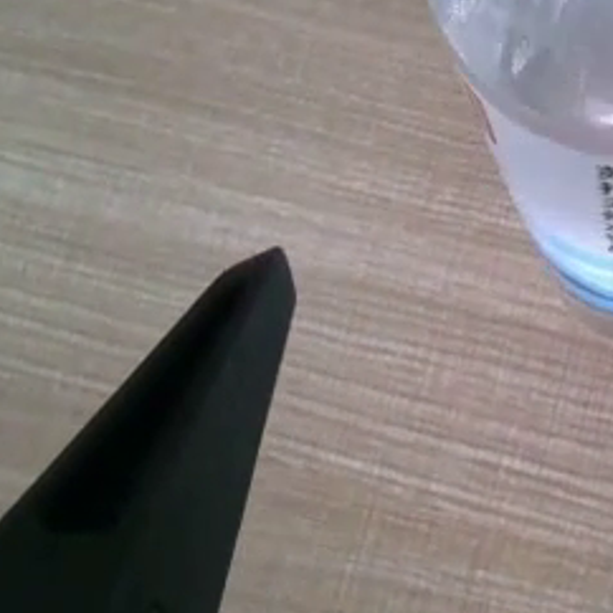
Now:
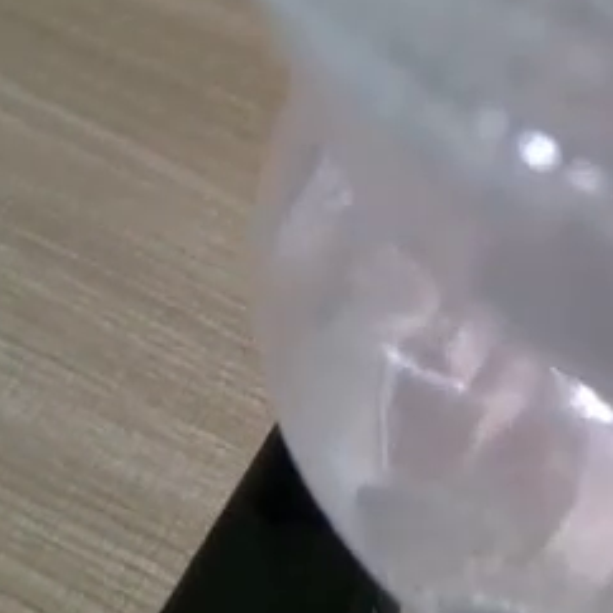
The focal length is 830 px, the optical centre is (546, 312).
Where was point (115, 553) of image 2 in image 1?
hidden
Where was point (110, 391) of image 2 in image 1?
[185, 183]
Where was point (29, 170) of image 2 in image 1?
[69, 20]
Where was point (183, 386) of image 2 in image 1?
[242, 167]
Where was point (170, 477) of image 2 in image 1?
[250, 240]
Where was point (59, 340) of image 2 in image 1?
[133, 152]
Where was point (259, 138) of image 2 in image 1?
out of view
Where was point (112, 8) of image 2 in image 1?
out of view
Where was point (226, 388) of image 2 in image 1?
[278, 162]
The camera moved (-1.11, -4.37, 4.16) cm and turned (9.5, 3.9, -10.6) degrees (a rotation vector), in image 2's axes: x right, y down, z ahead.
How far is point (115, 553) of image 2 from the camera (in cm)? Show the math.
Match in image 1: hidden, so can't triangulate
Estimated depth ≈ 21.6 cm
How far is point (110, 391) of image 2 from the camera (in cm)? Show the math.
Match in image 1: (185, 183)
Lens distortion: small
Corrected for the turn = (185, 183) rotated by (-9.5, -3.9, 10.6) degrees = (141, 249)
Parallax in y = 249 - 391 = -142 px
Pixels from centre = 249 - 312 = -63 px
Depth = (focal length * move down - pixels from centre * move ahead) / parallax = (830 * (-4.37) - (-63) * 4.16) / (-142) = (-3627.1 - (-262.08)) / (-142) = -3365.02 / (-142) = 23.7 cm
